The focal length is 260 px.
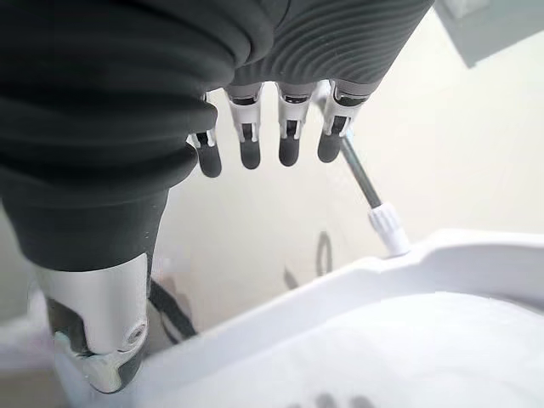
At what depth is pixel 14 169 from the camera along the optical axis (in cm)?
4.1

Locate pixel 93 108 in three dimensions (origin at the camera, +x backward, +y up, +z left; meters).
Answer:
(-0.038, 0.014, 0.026)

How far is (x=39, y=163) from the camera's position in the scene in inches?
1.65

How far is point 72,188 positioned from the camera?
0.043 m

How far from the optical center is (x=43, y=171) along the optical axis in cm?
4.2

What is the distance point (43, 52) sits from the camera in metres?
0.034

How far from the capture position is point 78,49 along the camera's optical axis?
0.115 feet

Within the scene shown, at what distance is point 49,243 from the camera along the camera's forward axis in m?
0.049

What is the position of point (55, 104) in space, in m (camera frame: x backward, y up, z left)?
(-0.037, 0.014, 0.030)

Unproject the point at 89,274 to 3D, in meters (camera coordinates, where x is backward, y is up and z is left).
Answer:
(-0.055, -0.014, 0.037)

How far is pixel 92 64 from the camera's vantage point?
1.43 inches

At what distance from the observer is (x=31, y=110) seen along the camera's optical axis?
3.6 centimetres
